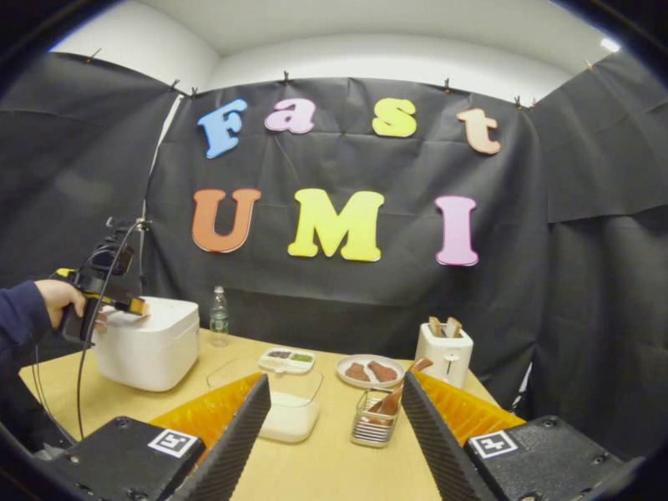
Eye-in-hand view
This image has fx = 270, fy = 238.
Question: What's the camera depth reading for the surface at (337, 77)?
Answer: I'd say 114.3cm.

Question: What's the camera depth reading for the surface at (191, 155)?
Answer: I'd say 106.5cm.

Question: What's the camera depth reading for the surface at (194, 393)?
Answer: I'd say 47.8cm.

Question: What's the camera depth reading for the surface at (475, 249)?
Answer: I'd say 95.8cm.

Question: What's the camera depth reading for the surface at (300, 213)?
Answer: I'd say 106.7cm.

